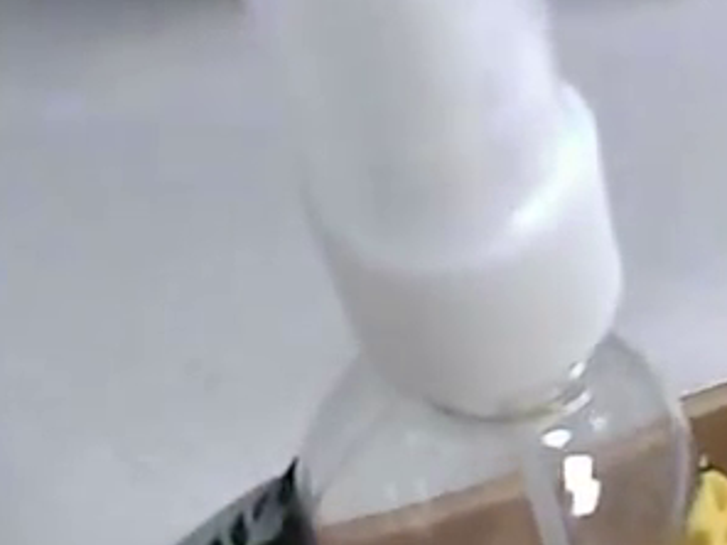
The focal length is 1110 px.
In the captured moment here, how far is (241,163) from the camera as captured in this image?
0.31 m

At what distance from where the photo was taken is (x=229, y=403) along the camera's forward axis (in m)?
0.24

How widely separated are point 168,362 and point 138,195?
6.1 cm

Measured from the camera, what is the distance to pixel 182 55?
342 mm

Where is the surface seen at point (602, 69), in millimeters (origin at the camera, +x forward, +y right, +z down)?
(358, 77, -65)

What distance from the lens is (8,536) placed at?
0.713ft

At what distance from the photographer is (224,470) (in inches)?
9.05

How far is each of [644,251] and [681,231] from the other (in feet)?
0.05

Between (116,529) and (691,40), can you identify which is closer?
(116,529)

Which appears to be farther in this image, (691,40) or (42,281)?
(691,40)

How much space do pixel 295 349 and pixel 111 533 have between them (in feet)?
0.20

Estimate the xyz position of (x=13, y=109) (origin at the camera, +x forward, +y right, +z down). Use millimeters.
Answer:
(321, -97, -45)

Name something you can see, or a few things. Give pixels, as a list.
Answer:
- bottle (489, 443)

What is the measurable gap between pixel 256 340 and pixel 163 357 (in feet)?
0.07

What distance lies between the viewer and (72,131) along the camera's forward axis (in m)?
0.32

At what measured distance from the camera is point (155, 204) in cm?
29.5

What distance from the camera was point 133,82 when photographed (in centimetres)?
33.1

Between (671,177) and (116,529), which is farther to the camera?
(671,177)
